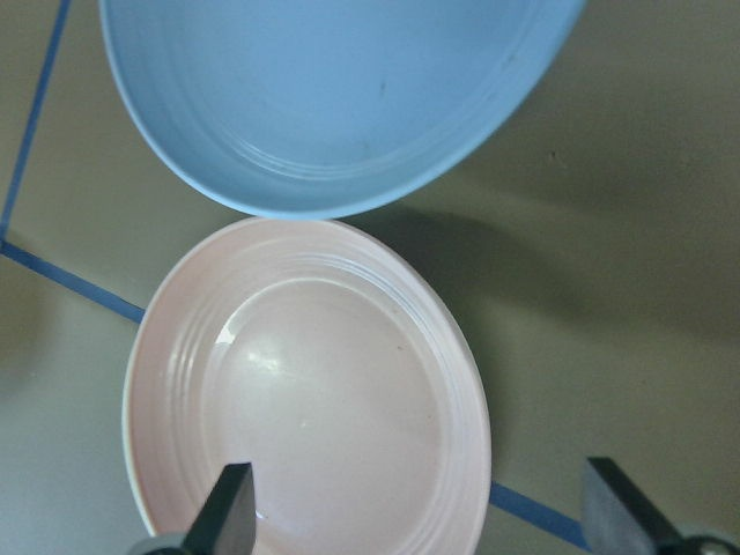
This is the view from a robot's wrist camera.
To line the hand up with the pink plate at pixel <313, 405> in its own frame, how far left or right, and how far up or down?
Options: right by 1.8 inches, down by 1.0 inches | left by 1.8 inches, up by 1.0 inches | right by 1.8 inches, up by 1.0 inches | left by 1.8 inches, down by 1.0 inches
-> left by 1.8 inches, down by 1.0 inches
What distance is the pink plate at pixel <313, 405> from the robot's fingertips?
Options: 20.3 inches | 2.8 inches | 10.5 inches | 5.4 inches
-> 5.4 inches
